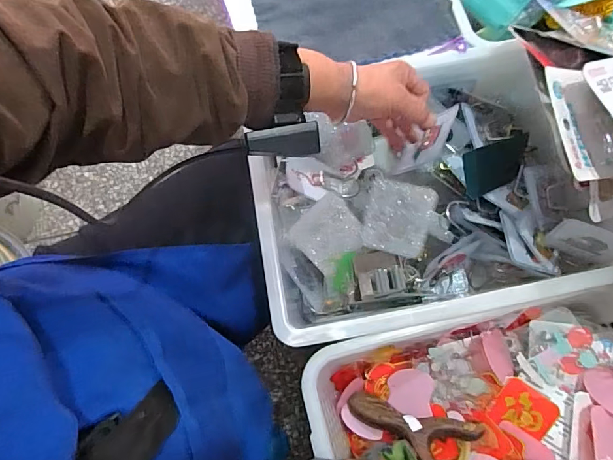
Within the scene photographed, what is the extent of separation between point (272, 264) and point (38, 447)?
12.16 inches

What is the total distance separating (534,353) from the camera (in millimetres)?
480

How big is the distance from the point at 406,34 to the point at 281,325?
0.418m

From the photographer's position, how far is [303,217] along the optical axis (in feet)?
1.609

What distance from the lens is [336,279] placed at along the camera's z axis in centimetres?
52.2

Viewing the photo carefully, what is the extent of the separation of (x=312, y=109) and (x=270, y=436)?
39.0 cm

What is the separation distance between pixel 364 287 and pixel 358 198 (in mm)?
125

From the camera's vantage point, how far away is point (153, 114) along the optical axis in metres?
0.314

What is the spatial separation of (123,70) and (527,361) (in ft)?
1.627

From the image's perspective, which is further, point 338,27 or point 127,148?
point 338,27

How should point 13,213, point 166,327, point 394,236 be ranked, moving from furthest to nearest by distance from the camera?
point 13,213 → point 394,236 → point 166,327

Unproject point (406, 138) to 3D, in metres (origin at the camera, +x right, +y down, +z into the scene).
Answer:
(0.117, -0.107, 0.495)

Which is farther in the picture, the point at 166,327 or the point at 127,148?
the point at 166,327

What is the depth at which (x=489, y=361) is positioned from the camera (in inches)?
19.18

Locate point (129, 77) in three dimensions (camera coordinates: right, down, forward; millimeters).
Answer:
(-122, -106, 296)

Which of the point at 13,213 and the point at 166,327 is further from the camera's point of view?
the point at 13,213

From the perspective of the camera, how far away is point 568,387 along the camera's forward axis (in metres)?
0.468

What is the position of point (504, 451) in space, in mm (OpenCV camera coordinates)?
(223, 249, 470)

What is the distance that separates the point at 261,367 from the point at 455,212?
0.333 m

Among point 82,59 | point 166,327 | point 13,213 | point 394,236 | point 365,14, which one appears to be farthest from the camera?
point 13,213

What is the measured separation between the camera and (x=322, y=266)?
511 millimetres

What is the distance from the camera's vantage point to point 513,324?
19.61 inches

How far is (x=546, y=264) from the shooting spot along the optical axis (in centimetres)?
51.3
